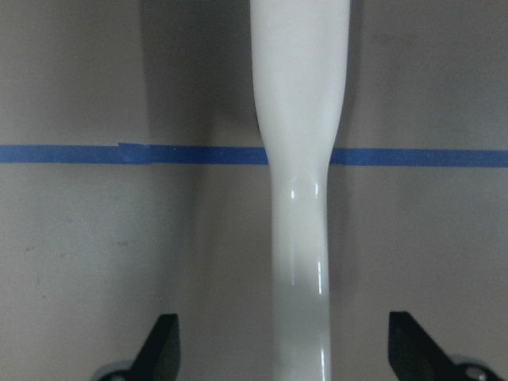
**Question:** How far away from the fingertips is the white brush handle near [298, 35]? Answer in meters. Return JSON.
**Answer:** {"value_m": 0.119}

